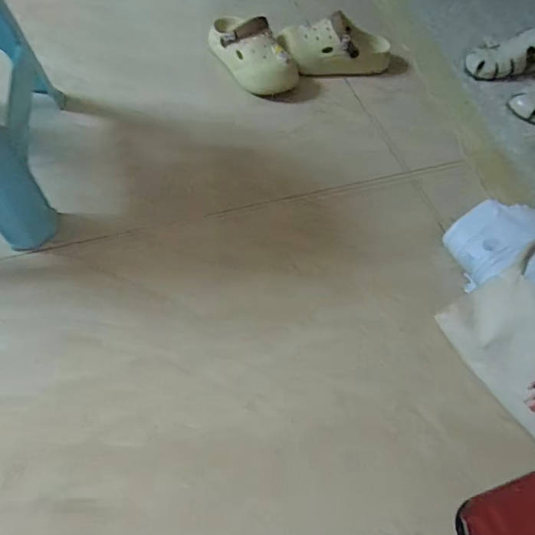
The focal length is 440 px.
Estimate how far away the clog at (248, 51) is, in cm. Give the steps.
Endpoints: (227, 16), (277, 94)
True span ≈ 19.3 cm
Span in the image = sqrt((277 - 227)^2 + (94 - 16)^2) = 93 px
Distance = focal length * true span / span in the image = 440 * 19.3 / 93 = 91.3 cm
